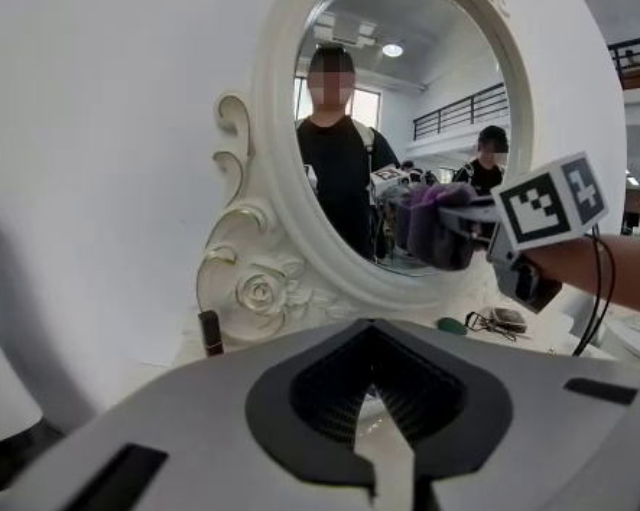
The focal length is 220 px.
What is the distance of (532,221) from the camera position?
123 mm

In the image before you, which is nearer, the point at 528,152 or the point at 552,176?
the point at 552,176

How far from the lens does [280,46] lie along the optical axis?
185 mm

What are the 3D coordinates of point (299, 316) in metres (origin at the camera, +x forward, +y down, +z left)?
(0.307, 0.085, 0.029)

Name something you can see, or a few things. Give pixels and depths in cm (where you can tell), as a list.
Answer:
- mirror (387, 108)
- cloth (432, 228): 27.0 cm

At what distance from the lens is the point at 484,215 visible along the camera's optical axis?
7.37 inches

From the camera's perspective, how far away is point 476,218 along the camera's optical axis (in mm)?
195

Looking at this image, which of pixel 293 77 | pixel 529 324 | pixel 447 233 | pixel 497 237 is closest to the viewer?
pixel 497 237

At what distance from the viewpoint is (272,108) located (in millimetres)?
210

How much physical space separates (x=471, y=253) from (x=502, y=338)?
186 mm

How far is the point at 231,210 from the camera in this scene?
0.809ft

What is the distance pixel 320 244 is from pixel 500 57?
1.753 feet

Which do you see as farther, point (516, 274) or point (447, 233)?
point (447, 233)

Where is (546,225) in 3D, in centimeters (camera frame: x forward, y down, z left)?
(11.3, -1.6, -17.5)

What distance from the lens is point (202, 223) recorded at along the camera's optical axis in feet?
0.897

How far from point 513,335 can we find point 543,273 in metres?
0.208

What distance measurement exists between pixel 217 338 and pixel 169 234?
0.145 meters

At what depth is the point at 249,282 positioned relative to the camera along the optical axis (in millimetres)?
265
